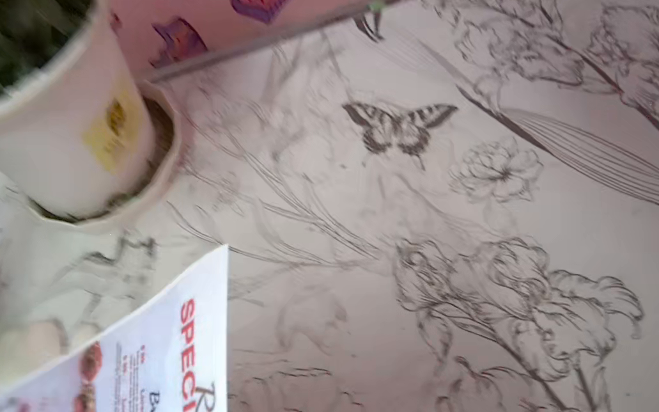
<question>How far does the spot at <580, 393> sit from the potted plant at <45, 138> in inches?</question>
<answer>14.7 in</answer>
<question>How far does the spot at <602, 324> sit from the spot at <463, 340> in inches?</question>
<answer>3.1 in</answer>
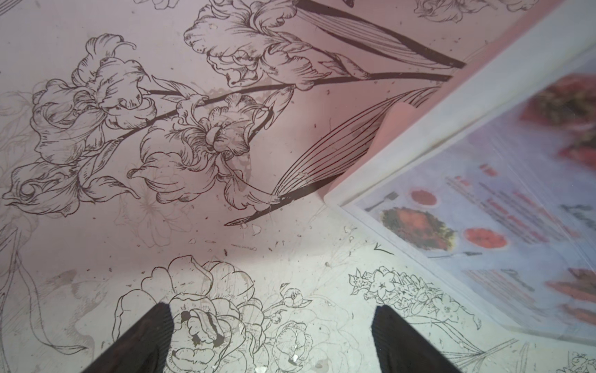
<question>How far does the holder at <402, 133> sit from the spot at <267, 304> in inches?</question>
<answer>5.5 in</answer>
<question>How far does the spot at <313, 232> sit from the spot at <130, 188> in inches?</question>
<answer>5.6 in</answer>
